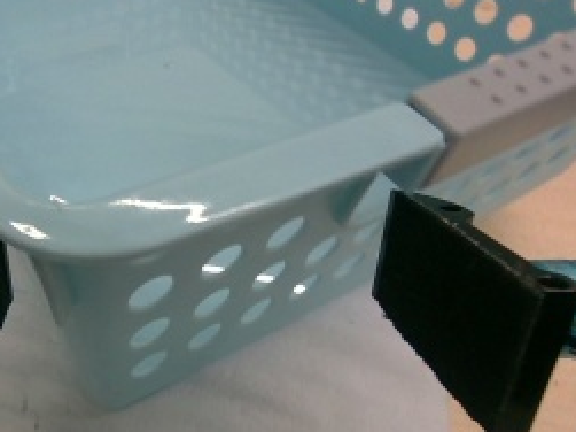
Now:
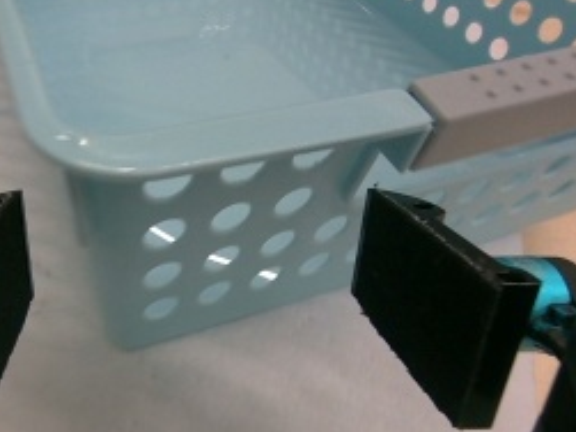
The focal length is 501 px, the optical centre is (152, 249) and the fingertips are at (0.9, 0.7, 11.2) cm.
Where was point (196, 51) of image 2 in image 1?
[131, 61]
